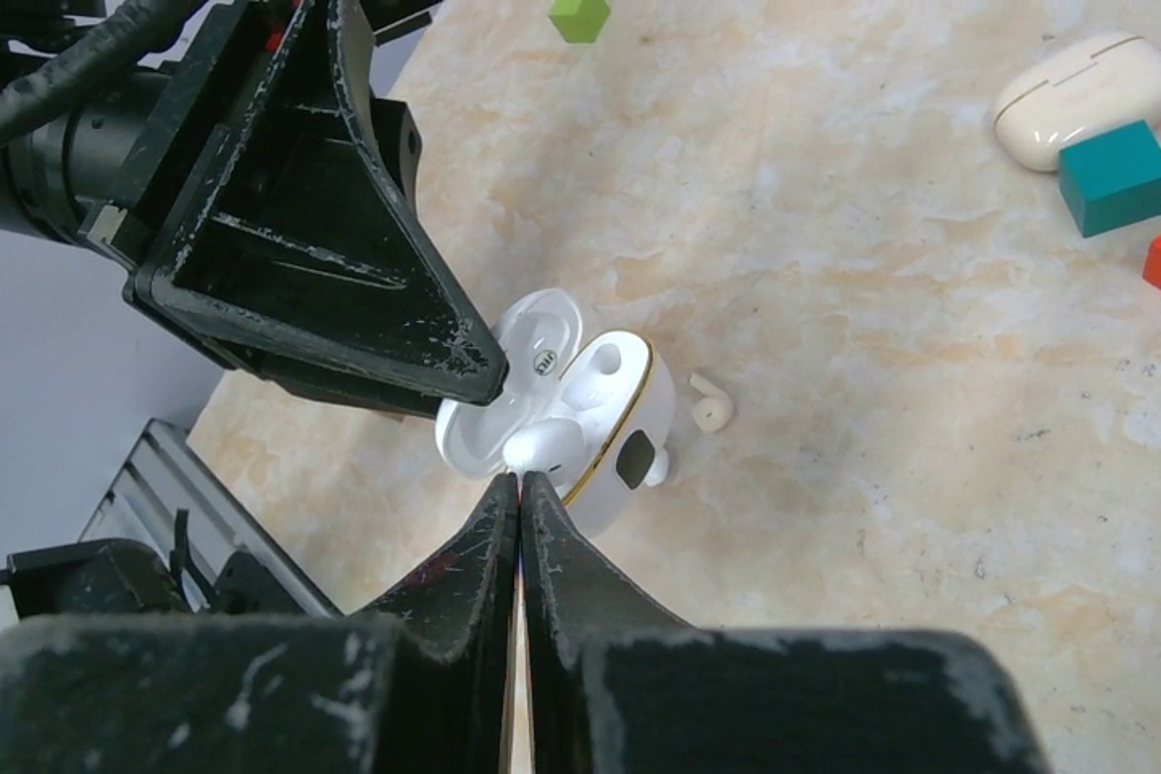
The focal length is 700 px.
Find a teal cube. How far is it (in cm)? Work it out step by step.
Location: (1116, 173)
Endpoints: (1101, 136), (1132, 221)
Size in the image = √((1132 − 1101)² + (221 − 136)²) = 90 px
Physical size ≈ 3.2 cm
Distance from the camera = focal length × physical size / size in the image = 700 × 3.2 / 90 = 24.9 cm
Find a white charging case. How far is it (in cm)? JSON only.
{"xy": [1102, 87], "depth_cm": 25.2}
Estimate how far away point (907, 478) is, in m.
0.26
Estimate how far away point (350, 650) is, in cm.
3.3
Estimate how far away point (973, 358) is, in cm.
26.6
